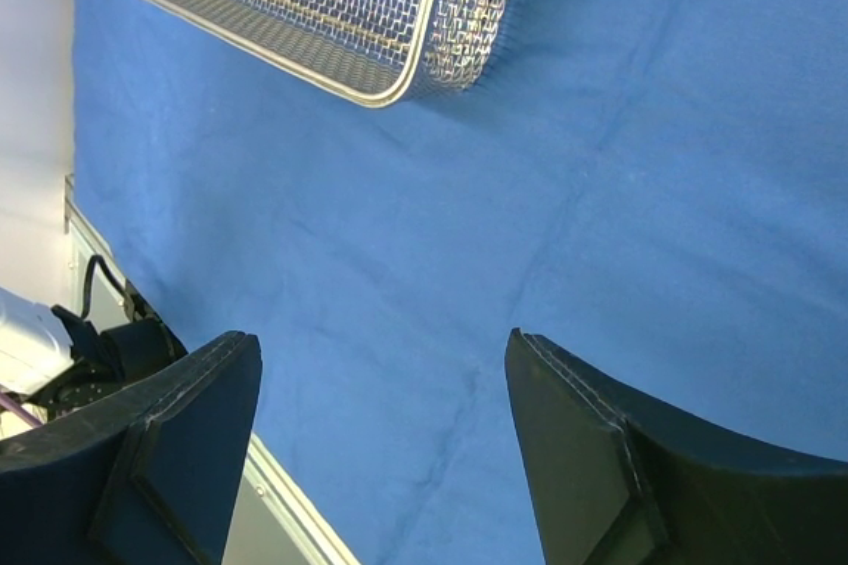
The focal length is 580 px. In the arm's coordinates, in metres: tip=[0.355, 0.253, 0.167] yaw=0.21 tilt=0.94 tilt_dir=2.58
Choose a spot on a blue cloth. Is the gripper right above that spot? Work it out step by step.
Blue cloth: at (637, 196)
Where the gripper would land: (621, 239)
Gap right in the image ≈ 0.004 m
Gap up in the image ≈ 0.020 m
Image right, in the arm's axes = (cos(yaw), sin(yaw)) = (cos(0.21), sin(0.21)) = (0.978, 0.208)
Image up, in the arm's axes = (-sin(yaw), cos(yaw)) = (-0.208, 0.978)
Move = gap right × image right + gap up × image up = 0.004 × (0.978, 0.208) + 0.020 × (-0.208, 0.978) = (0.000, 0.020) m
Target = tip + move = (0.355, 0.253) + (0.000, 0.020) = (0.355, 0.273) m
Length of the move = √(0.000² + 0.020²) = 0.02000 m
Lined up (within 0.02 m)? 0.02000 ≥ 0.02, so no
